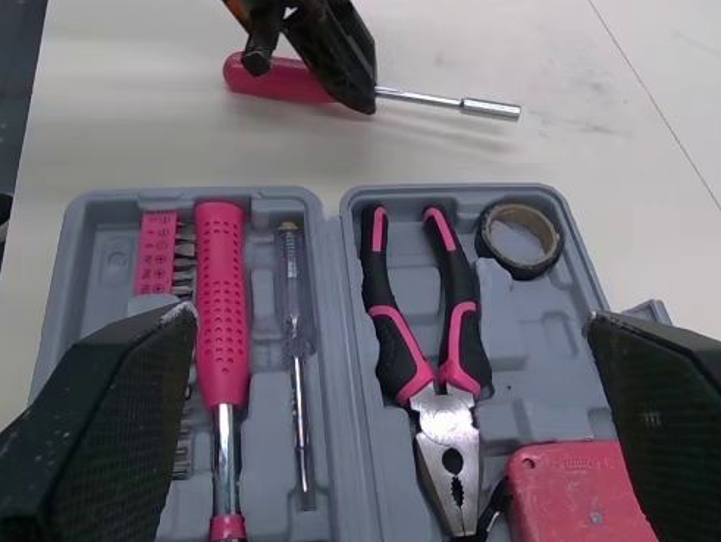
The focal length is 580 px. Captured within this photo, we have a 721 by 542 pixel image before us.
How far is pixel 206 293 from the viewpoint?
0.250 metres

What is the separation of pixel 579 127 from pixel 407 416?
236 millimetres

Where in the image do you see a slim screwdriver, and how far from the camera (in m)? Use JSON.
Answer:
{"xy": [292, 370], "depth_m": 0.237}

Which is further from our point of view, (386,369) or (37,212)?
(37,212)

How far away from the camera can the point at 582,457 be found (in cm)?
22.4

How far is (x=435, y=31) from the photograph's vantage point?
1.320 feet

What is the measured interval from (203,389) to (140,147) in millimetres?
154

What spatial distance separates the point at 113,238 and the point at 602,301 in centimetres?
23.4

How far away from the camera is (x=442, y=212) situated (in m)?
0.286

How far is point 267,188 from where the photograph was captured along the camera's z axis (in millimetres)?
280

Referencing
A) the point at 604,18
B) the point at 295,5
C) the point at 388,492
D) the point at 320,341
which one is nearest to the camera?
the point at 388,492

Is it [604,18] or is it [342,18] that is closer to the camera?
[342,18]

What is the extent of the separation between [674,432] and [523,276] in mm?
207

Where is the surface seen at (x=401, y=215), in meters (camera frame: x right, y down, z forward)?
(0.021, -0.028, 0.293)

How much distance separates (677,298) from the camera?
300 mm

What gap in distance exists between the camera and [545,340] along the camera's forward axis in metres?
0.262

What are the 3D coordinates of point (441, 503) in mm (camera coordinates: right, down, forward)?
(30, 87, 212)

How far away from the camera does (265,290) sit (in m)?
0.260
